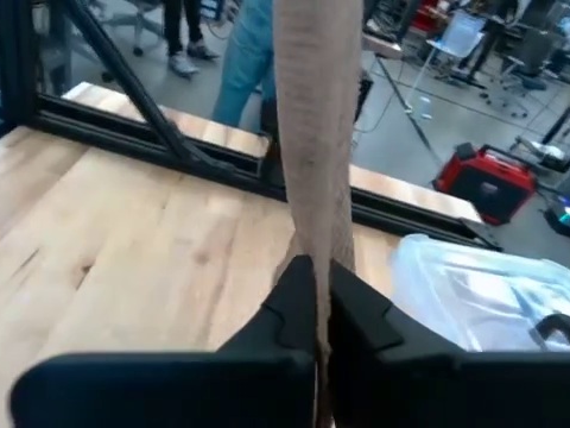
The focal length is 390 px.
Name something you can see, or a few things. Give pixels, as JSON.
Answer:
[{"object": "strip", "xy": [315, 155]}]

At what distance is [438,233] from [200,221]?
0.369 metres

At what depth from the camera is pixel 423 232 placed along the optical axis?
589 millimetres

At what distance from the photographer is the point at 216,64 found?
308.1 centimetres

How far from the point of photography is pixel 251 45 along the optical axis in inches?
61.87

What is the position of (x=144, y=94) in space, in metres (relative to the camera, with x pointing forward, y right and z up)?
(0.485, -0.181, 0.153)

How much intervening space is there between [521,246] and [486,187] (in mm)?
461

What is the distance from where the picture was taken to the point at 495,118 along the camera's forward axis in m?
4.319

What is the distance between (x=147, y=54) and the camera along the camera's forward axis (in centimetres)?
284.2

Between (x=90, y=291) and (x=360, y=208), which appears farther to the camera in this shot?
(x=360, y=208)

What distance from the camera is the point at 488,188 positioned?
7.559ft

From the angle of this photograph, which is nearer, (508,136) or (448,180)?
(448,180)

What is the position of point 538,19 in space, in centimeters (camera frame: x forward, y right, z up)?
(409.9, 269.9, 206.7)

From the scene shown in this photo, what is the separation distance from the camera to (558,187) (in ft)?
10.418

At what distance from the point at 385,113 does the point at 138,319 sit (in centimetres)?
336.8

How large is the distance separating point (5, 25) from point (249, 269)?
15.73 inches

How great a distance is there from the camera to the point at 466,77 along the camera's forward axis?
15.169 feet

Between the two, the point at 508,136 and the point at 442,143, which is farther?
the point at 508,136
